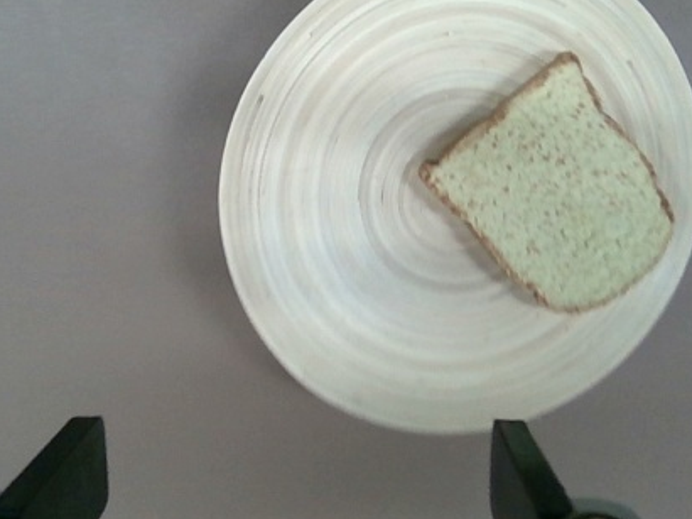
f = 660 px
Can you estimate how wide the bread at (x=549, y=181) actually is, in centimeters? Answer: 14.2 cm
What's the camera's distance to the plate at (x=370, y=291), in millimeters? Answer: 423 mm
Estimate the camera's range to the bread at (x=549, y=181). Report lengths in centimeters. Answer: 40.6 cm
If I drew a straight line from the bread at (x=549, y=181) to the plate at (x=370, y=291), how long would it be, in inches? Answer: 5.2 in
